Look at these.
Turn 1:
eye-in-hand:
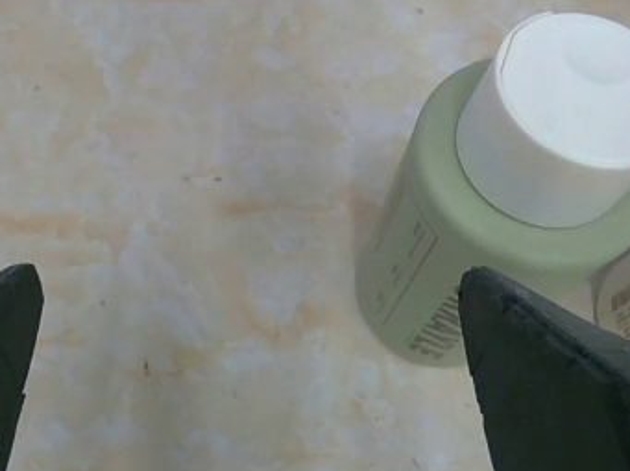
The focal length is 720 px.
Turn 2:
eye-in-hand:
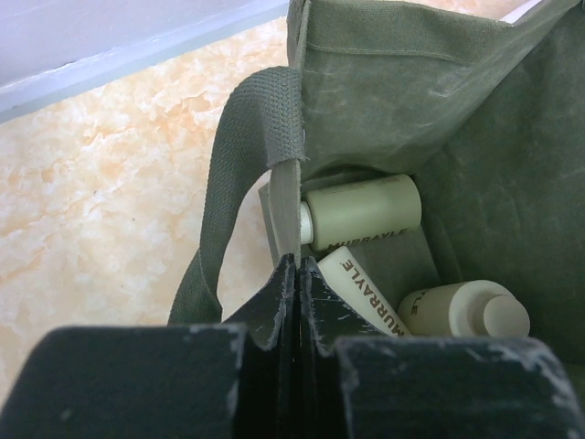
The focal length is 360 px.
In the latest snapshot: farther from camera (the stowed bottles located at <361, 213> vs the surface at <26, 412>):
The stowed bottles located at <361, 213>.
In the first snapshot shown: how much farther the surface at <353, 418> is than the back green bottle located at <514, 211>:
0.100 m.
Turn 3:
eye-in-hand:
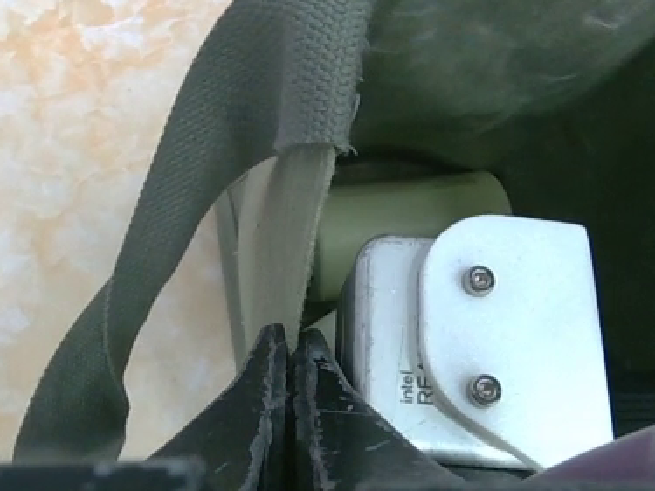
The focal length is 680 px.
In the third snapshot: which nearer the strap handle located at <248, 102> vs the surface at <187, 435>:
The surface at <187, 435>.
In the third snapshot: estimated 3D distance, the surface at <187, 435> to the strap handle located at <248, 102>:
0.092 m.
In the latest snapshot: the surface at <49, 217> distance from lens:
0.419 m.
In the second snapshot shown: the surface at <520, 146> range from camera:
0.281 m.
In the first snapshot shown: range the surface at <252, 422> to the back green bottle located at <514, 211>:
0.148 m.
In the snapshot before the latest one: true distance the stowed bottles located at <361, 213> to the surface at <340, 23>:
0.227 m.
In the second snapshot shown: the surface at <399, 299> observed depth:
0.408 m.
